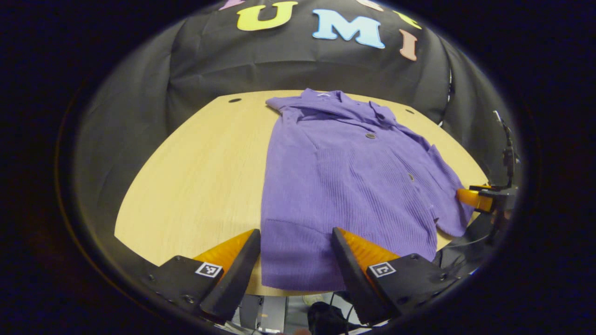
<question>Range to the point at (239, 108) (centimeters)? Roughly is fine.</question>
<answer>48</answer>
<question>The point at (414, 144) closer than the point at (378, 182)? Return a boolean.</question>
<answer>false</answer>
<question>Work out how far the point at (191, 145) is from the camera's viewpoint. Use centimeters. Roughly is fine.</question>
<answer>29</answer>
